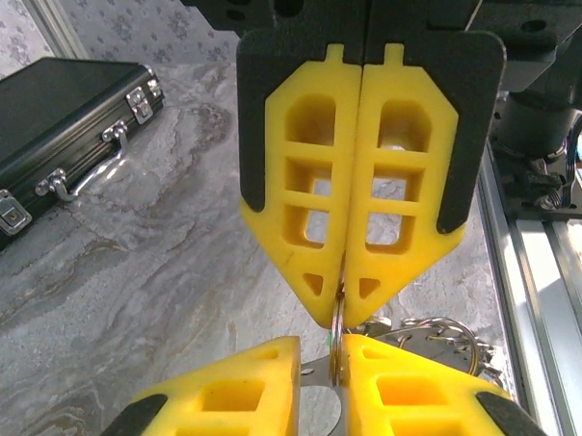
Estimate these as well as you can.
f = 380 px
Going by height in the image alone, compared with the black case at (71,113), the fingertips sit lower.
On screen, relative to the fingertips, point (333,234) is higher.
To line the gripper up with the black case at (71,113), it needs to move 10.6 in left.
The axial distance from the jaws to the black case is 13.6 in.
